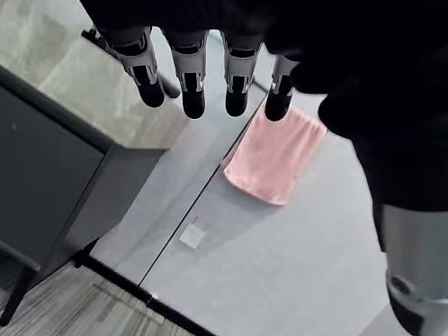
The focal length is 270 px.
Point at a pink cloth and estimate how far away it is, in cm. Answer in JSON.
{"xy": [273, 153], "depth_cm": 95.9}
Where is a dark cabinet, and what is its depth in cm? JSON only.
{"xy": [25, 174], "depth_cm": 55.0}
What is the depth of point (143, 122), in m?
0.565
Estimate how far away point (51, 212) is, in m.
0.555
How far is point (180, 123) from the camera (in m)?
0.876
